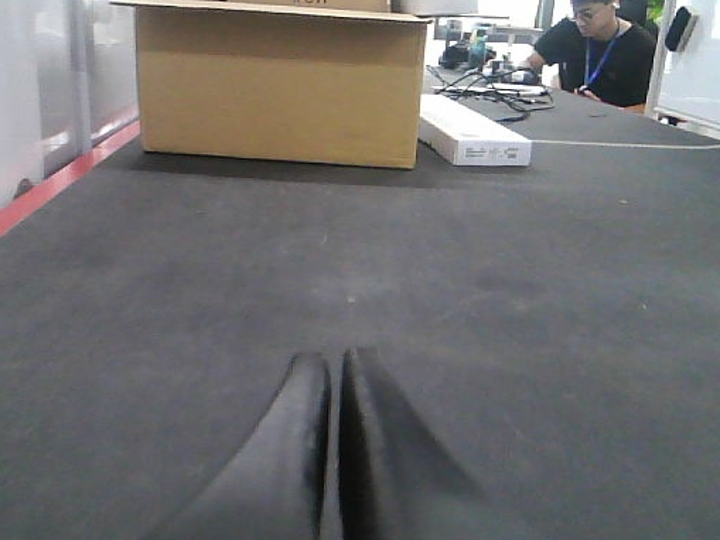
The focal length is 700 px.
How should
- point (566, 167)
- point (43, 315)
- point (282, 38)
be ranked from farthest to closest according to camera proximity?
point (566, 167) > point (282, 38) > point (43, 315)

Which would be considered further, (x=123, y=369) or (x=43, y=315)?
(x=43, y=315)

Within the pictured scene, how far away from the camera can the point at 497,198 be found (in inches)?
40.03

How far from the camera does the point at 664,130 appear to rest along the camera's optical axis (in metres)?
1.697

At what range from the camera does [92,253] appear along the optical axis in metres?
0.706

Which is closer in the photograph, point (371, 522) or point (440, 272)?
point (371, 522)

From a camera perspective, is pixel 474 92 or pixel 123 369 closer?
pixel 123 369

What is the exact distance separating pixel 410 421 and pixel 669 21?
2051mm

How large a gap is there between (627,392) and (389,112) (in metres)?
0.692

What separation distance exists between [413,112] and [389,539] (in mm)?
1076

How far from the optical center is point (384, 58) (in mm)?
1063

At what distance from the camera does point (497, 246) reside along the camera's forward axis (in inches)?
31.97

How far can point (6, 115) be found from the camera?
34.66 inches

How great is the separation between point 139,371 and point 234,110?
684 mm

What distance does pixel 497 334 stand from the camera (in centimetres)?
59.6

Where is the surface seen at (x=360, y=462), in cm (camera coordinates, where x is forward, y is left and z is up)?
(9.2, 0.0, -2.5)

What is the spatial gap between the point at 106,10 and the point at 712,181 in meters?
1.132

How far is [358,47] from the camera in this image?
1.053 meters

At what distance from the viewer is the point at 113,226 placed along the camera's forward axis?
79.2 centimetres

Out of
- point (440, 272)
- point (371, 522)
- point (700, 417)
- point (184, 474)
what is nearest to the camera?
point (371, 522)

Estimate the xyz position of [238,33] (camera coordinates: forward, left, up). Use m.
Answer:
(1.042, 0.186, 0.362)

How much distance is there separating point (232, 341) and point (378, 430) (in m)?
0.474

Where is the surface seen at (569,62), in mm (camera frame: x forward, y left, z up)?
(3045, -915, 909)
